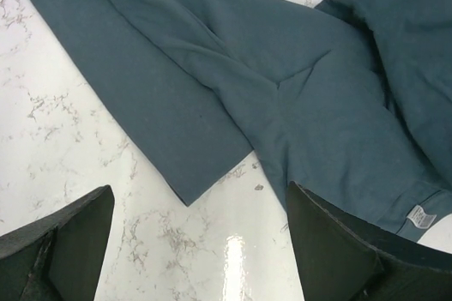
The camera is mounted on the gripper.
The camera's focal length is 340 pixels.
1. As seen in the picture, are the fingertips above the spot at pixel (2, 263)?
Yes.
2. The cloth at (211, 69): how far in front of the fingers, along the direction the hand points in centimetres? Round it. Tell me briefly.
About 25 cm.
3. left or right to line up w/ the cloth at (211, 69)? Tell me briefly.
Right, judging by the image.
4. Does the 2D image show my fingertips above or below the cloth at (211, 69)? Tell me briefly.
In the 2D image, the fingertips are below the cloth at (211, 69).
